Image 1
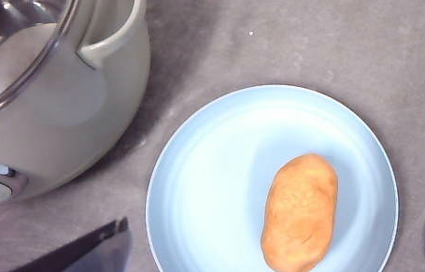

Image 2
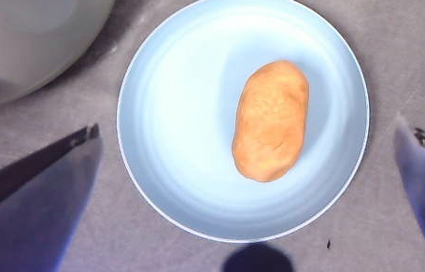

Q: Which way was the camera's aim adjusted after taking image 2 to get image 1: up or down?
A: up
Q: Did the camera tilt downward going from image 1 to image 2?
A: yes
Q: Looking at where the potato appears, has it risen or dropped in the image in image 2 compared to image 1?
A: risen
